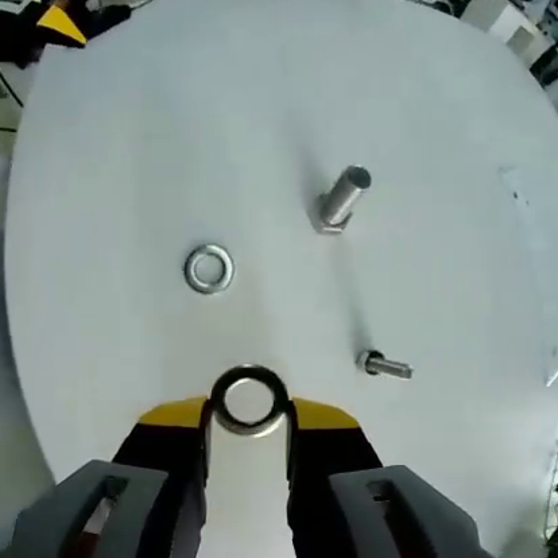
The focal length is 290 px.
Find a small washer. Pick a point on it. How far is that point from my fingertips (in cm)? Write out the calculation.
Where the fingertips would meet: at (247, 407), depth ≈ 12.5 cm
Small washer: at (205, 251), depth ≈ 21.4 cm
Forward = object depth - fingertip depth = 21.4 - 12.5 = 8.9 cm
Right of the fingertips ≈ -2.9 cm
Down from the fingertips ≈ -8.1 cm
Distance = √(forward² + right² + down²) = √(8.9² + (-2.9)² + (-8.1)²) = 12.4 cm
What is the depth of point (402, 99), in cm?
24.4
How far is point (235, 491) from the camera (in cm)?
18.4
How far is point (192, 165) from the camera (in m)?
0.227
